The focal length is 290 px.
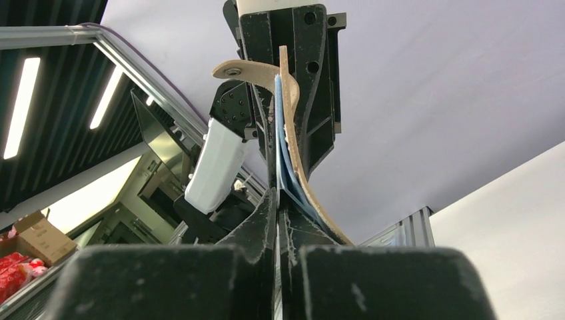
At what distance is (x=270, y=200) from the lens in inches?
4.77

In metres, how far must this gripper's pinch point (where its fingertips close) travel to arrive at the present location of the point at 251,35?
0.11

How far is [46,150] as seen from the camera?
309.9cm

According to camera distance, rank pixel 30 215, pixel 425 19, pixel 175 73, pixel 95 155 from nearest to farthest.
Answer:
pixel 425 19, pixel 175 73, pixel 30 215, pixel 95 155

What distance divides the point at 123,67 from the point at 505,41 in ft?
2.82

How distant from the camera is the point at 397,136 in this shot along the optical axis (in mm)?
642

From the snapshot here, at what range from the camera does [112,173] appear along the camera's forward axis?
14.610 ft

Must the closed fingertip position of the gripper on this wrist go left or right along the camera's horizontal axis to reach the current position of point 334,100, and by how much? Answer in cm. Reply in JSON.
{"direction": "right", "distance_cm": 4.2}

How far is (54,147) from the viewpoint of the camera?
10.406 ft

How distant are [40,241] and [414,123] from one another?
12.237 feet

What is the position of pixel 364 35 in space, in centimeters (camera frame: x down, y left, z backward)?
(-25.3, -16.8, -57.6)

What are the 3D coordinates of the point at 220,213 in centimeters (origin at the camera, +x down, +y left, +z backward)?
(8.5, 9.8, -46.4)

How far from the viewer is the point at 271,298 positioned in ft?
0.20

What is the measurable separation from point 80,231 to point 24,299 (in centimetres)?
231.8

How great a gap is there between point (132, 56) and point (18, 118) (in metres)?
2.50

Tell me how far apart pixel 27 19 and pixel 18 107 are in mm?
746

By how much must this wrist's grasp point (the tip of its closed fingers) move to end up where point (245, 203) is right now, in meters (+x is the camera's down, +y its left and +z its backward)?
(0.056, 0.059, -0.341)

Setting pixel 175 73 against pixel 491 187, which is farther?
pixel 175 73

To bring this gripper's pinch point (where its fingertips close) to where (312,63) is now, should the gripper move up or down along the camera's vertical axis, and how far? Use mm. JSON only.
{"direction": "up", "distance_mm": 80}

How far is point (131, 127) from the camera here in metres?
4.30

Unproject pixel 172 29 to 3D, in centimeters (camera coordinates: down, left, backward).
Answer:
(-32.1, 26.3, -69.5)

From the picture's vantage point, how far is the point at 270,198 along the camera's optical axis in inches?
4.89

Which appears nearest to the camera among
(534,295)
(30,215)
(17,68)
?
(534,295)

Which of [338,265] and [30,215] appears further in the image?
[30,215]

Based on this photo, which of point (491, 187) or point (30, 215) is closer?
point (491, 187)

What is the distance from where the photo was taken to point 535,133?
1.815 ft

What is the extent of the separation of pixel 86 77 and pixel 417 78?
3.14m
